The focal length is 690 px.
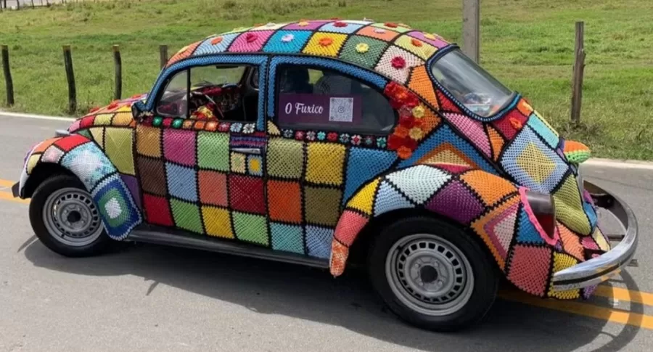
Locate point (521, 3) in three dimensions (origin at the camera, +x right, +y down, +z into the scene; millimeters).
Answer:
(10901, -9663, 38531)

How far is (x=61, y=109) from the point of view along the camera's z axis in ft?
41.4

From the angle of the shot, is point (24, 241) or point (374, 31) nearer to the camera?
point (374, 31)

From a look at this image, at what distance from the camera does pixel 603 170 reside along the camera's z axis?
24.5ft

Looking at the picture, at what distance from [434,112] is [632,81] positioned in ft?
36.7

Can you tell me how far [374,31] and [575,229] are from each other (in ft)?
5.83

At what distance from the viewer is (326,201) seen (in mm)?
4301

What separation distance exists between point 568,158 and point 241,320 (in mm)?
2322

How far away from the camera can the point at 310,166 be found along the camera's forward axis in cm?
430

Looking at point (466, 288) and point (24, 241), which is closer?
point (466, 288)

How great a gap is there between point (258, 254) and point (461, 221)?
144 cm

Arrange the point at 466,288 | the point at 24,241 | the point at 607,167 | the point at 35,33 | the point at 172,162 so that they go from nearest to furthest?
the point at 466,288 → the point at 172,162 → the point at 24,241 → the point at 607,167 → the point at 35,33

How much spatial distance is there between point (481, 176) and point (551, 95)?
9.53 meters

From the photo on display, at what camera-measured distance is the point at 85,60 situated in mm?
22422

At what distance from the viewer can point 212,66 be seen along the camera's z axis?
4797 millimetres

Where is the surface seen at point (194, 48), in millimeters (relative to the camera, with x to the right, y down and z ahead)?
(-940, -911, 4914)

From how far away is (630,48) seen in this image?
782 inches

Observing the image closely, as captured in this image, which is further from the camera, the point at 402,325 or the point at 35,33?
the point at 35,33

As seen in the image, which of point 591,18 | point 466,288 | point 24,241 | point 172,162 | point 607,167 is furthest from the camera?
point 591,18

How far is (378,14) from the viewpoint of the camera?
3697 cm

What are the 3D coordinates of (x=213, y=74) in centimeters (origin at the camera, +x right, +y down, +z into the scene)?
(-81, -73, 493)

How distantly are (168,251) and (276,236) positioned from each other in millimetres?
1339

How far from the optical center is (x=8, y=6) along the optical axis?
65.4m
